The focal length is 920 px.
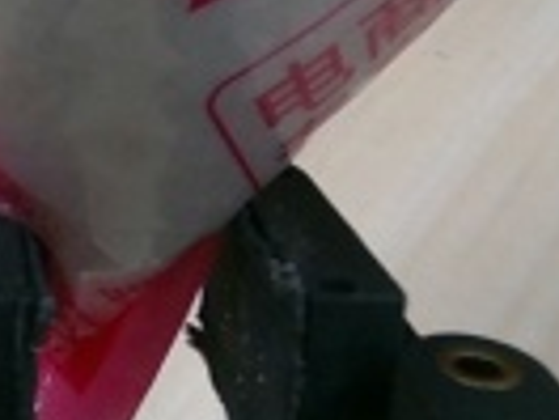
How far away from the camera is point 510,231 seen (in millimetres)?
205

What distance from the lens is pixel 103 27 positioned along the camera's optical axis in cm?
6.5

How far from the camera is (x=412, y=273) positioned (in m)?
0.19

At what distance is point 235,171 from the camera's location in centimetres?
8.2

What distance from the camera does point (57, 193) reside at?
7.9 cm

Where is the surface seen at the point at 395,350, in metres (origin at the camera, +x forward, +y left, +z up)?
(0.079, -0.009, -0.011)

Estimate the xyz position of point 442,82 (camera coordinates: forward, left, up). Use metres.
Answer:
(0.243, -0.038, 0.032)

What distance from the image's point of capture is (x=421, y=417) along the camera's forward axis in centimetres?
7.1

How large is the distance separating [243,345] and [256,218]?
1.2 cm

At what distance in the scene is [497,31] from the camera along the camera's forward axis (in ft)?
0.86

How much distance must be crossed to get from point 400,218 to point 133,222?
0.420ft

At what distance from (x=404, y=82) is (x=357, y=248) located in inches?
6.44

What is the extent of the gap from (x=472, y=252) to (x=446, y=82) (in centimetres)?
5.9

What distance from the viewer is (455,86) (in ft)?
0.79

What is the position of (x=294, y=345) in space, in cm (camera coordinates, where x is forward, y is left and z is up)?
(7.8, -0.1, -1.1)

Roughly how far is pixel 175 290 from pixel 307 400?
0.02 meters

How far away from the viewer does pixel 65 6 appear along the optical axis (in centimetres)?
6.3
